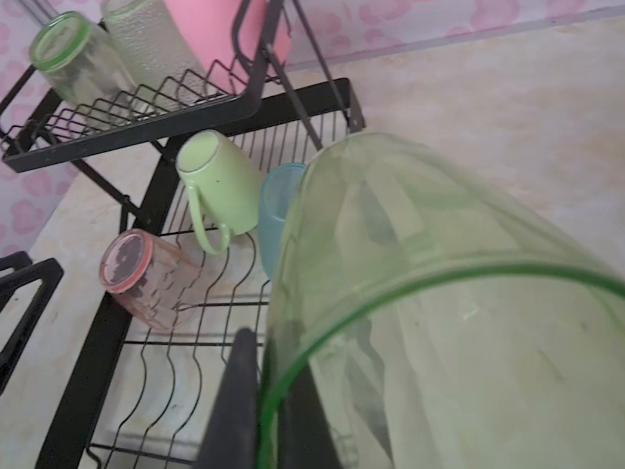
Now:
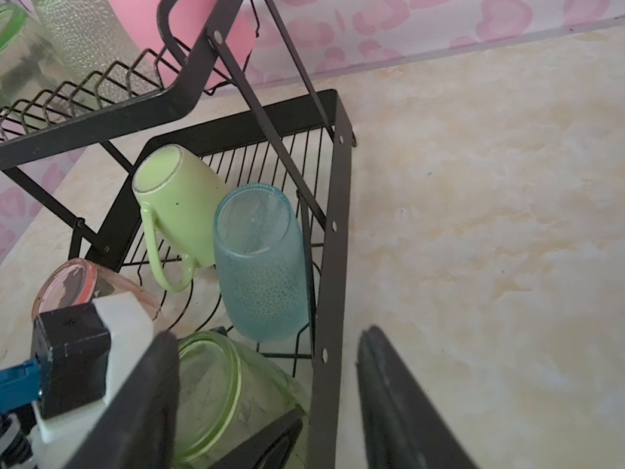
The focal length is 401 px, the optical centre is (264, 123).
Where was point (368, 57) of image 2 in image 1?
[372, 44]
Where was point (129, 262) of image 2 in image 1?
[167, 232]
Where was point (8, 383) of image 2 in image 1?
moved
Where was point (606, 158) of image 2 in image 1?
[577, 136]
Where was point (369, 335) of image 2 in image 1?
on the gripper
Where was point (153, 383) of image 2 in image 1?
on the gripper
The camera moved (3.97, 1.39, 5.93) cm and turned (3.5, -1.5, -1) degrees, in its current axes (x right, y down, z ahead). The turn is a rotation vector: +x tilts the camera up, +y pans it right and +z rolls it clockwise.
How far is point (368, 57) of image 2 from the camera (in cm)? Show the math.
Same point in image 1: (372, 44)
Lens distortion: small
Without the rotation = (372, 44) rotated by (-3.5, 1.5, 1) degrees = (383, 71)
Shift in x = 383 - 368 = 15 px
Pixels from centre = 383 - 264 = 119 px
Depth = (focal length * move right - pixels from centre * move ahead) / shift = (401 * 3.97 - 119 * 5.93) / 15 = (1591.97 - 705.67) / 15 = 886.3 / 15 = 59.1 cm
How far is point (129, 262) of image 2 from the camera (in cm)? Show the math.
Same point in image 1: (167, 232)
Lens distortion: small, but non-square pixels can throw off triangulation
Depth by eye ≈ 47.9 cm
